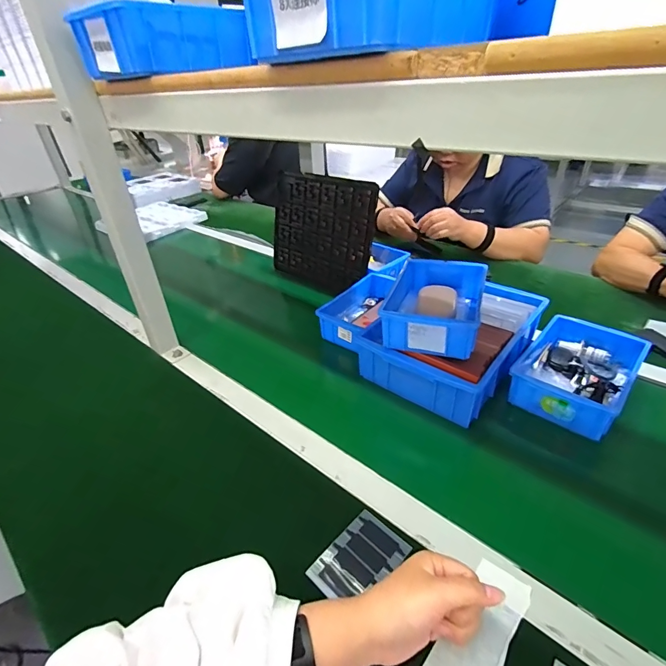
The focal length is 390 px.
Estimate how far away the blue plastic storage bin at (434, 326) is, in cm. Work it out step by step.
Endpoints: (379, 311), (480, 310)
True size ≈ 15.9 cm
Apparent size = √((480 - 379)² + (311 - 310)²) = 101 px
Distance = focal length × true size / apparent size = 390 × 15.9 / 101 = 61.4 cm
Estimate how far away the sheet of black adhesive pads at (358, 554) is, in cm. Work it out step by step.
Endpoints: (390, 529), (326, 597)
True size ≈ 9.9 cm
Apparent size = √((390 - 326)² + (597 - 529)²) = 93 px
Distance = focal length × true size / apparent size = 390 × 9.9 / 93 = 41.5 cm
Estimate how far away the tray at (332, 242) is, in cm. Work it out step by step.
Endpoints: (331, 176), (331, 295)
True size ≈ 28.0 cm
Apparent size = 295 - 176 = 119 px
Distance = focal length × true size / apparent size = 390 × 28.0 / 119 = 91.8 cm
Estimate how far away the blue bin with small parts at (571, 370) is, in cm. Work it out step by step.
Endpoints: (517, 359), (623, 408)
True size ≈ 17.7 cm
Apparent size = √((623 - 517)² + (408 - 359)²) = 117 px
Distance = focal length × true size / apparent size = 390 × 17.7 / 117 = 59.0 cm
